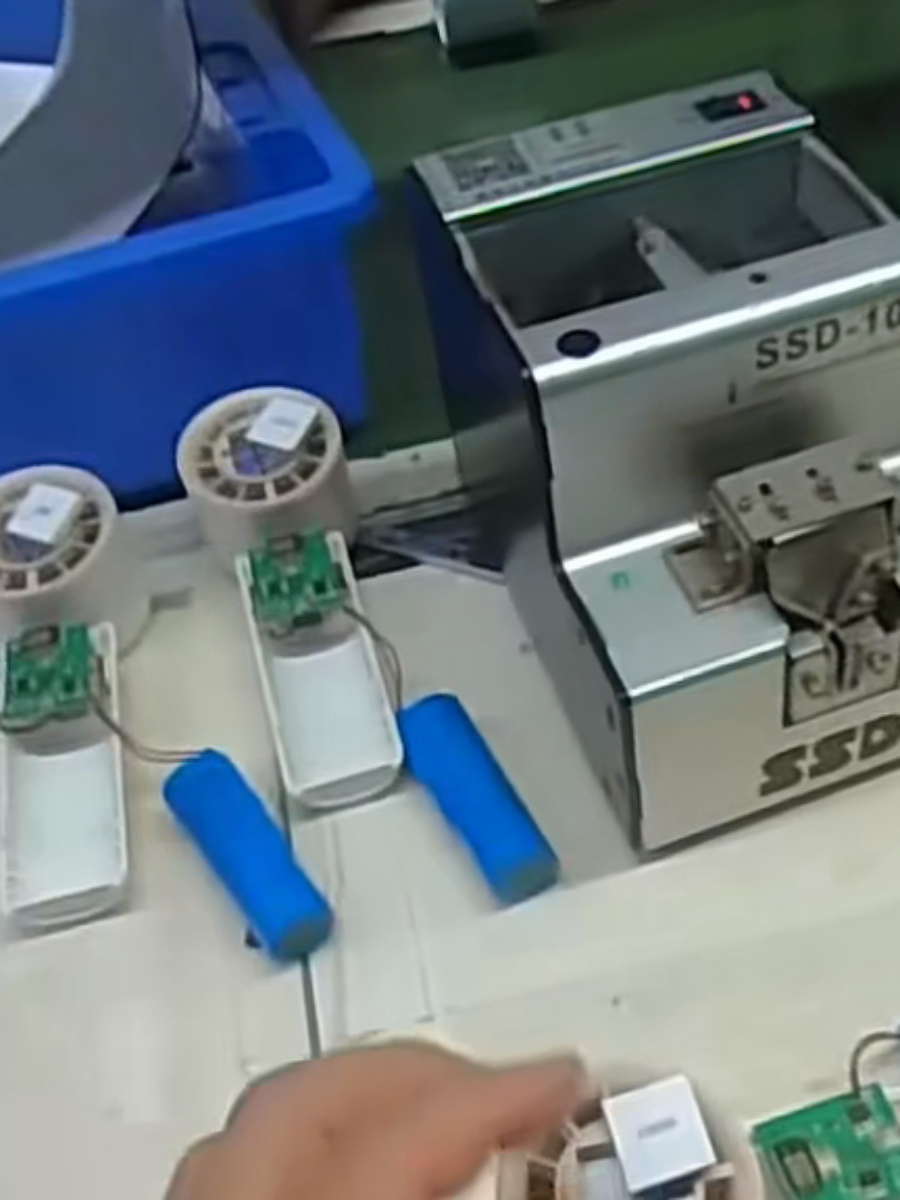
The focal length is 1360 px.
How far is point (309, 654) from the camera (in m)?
0.438
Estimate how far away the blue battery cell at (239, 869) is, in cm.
41.8
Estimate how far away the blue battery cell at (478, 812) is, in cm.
42.7
